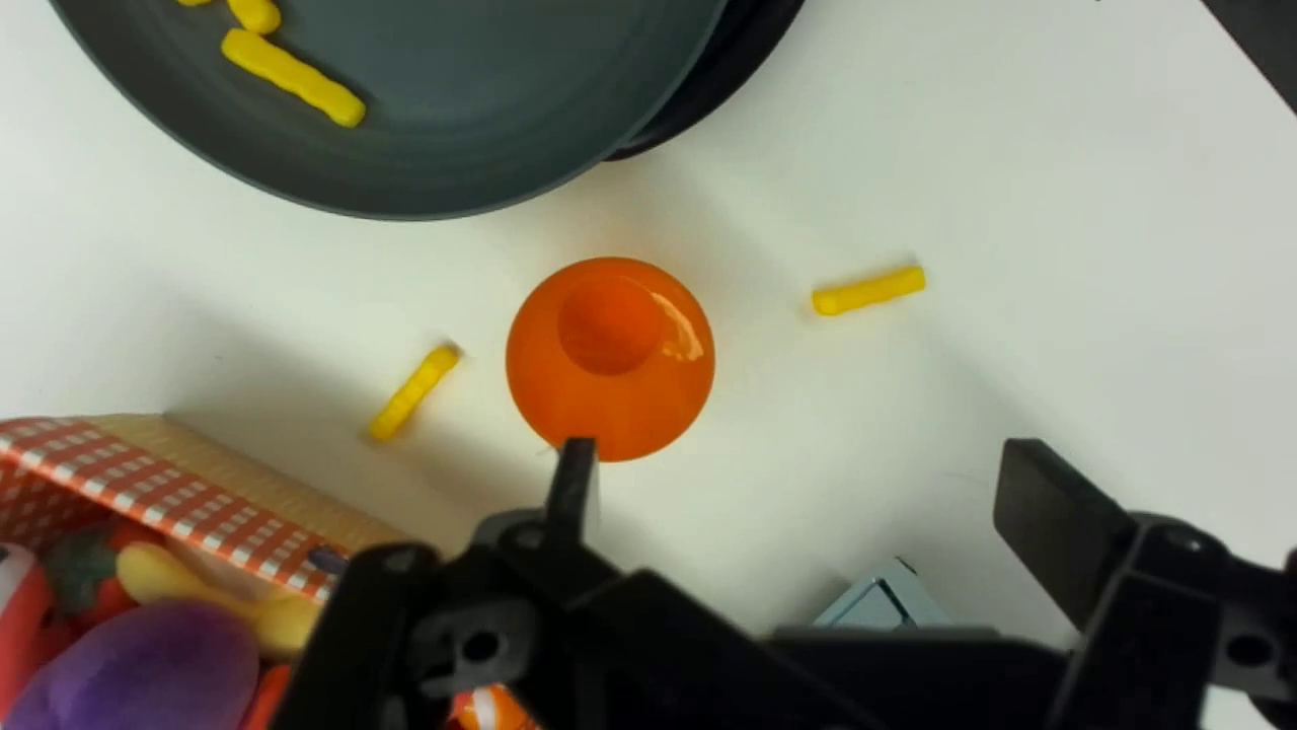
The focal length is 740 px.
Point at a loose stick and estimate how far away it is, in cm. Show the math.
Pixel: (412, 394)
Edges: (375, 439), (455, 344)
Size in pixels = sqrt((455 - 375)**2 + (439 - 344)**2) = 124 px
Real size ~ 5.9 cm
Distance from the camera = focal length * real size / size in pixels = 740 * 5.9 / 124 = 35.2 cm
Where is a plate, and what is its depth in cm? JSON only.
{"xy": [476, 133], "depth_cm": 29.5}
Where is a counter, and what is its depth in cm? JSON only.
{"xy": [780, 436], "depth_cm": 36.9}
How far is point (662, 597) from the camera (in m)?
0.09
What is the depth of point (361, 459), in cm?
35.7
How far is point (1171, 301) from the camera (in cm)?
36.4
